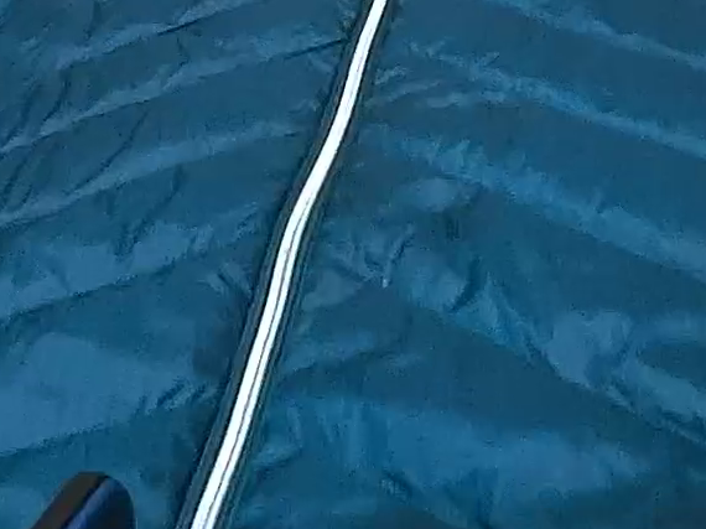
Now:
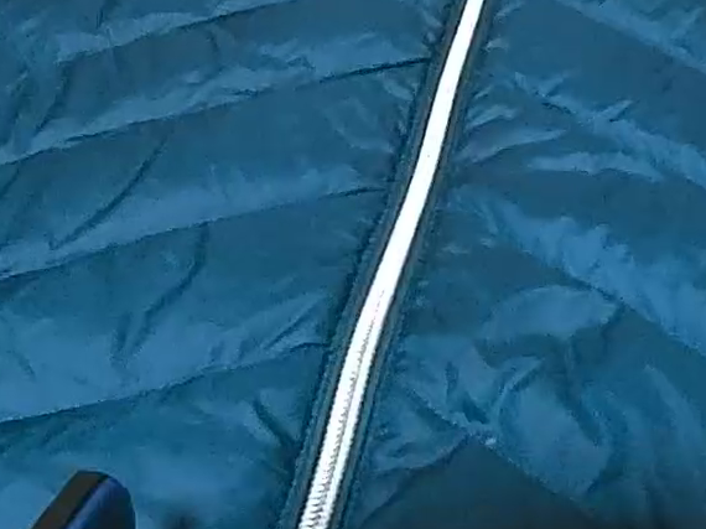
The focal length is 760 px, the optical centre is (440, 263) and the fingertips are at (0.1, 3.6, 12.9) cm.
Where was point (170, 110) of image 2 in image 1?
[149, 95]
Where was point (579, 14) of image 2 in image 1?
out of view
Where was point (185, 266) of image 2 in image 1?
[167, 188]
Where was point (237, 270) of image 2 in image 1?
[204, 189]
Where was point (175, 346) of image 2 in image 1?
[159, 243]
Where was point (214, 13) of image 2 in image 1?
[180, 21]
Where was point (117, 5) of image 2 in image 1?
[101, 22]
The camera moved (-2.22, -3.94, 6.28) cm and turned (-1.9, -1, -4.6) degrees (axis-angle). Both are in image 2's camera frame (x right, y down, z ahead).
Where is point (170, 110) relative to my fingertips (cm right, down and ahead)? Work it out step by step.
Match in image 1: (149, 95)
Lens distortion: too large to triangulate
Estimated depth ≈ 22.3 cm
Right of the camera ≈ -8.4 cm
Down from the camera ≈ -4.8 cm
Offset = (right, down, depth) - fingertips = (-8.4, -4.8, 22.3) - (0.1, 3.6, 12.9) = (-8.5, -8.4, 9.4) cm
Between the fingers? no
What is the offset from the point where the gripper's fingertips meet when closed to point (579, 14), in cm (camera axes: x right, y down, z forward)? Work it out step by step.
Match in image 1: out of view, so can't triangulate
Estimated depth ≈ 24.6 cm
Right of the camera ≈ 4.7 cm
Down from the camera ≈ -8.5 cm
Offset = (right, down, depth) - fingertips = (4.7, -8.5, 24.6) - (0.1, 3.6, 12.9) = (4.6, -12.1, 11.7) cm
Between the fingers? no
